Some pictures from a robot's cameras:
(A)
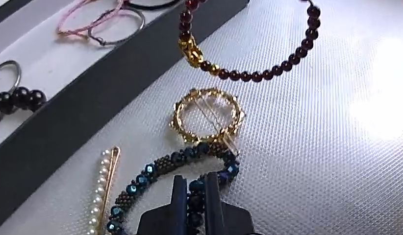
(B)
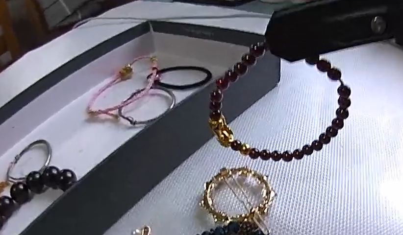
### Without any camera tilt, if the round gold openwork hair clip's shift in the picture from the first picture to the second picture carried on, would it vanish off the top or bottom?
Bottom.

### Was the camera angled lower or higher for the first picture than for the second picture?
Lower.

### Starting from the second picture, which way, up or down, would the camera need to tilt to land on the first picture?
Down.

